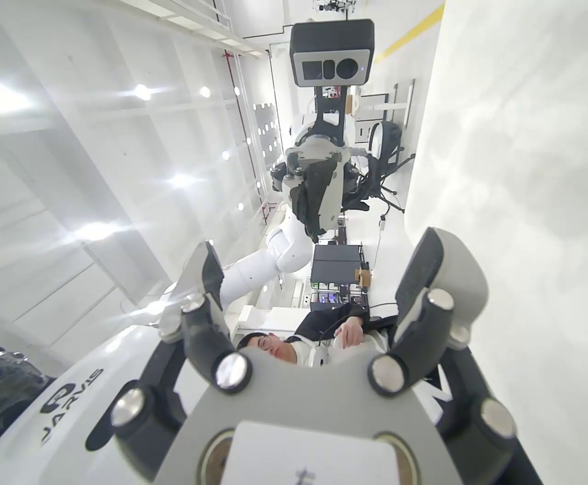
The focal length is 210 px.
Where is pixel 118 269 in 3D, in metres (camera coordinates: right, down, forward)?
(-3.775, 0.833, 3.997)

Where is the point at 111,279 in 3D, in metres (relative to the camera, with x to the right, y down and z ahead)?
(-3.694, 0.976, 3.786)

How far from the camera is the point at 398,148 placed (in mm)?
2607

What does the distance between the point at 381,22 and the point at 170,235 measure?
5.813 m

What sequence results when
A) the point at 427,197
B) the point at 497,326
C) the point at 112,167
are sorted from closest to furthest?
the point at 497,326
the point at 427,197
the point at 112,167

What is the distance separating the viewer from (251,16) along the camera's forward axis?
5400 millimetres

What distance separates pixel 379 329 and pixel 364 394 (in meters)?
1.058

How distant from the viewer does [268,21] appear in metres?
5.413

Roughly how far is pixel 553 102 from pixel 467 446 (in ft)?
0.870

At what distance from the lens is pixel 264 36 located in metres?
5.666

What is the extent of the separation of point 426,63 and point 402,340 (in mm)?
2619

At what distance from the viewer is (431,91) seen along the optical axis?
399 millimetres

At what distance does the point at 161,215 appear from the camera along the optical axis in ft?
14.606

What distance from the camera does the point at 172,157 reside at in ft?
15.169

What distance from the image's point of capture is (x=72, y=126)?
125.85 inches

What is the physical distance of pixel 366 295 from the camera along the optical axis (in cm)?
458.8

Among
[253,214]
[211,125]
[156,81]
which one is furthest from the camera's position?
[253,214]

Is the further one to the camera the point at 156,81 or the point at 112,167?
the point at 156,81

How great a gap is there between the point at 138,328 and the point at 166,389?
448 mm

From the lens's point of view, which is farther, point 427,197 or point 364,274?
point 364,274

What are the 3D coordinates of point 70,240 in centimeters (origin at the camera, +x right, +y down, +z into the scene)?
(-387.7, 22.8, 328.1)

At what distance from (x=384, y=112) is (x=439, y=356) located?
3.588 meters
